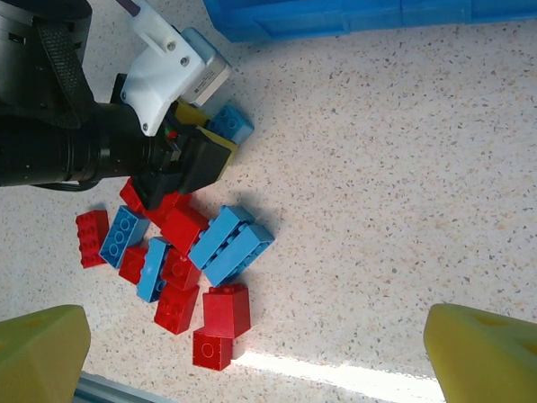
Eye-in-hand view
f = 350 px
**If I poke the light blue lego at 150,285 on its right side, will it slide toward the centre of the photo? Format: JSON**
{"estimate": "no"}

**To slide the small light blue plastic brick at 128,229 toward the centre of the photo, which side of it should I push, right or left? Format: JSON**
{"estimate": "left"}

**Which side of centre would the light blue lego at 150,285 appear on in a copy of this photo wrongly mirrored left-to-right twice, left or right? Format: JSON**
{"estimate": "left"}

